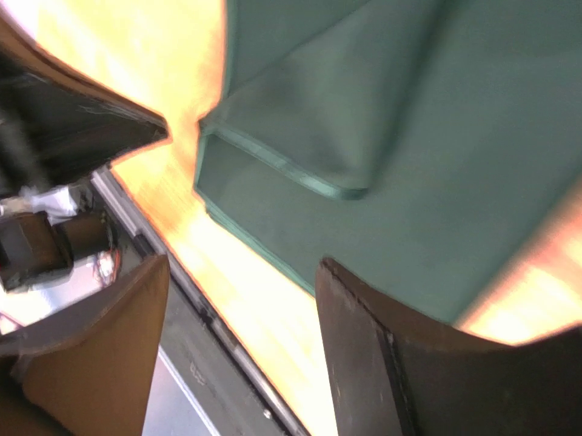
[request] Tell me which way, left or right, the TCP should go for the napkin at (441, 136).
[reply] Right.
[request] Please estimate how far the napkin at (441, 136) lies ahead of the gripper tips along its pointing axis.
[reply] Around 8.9 centimeters.
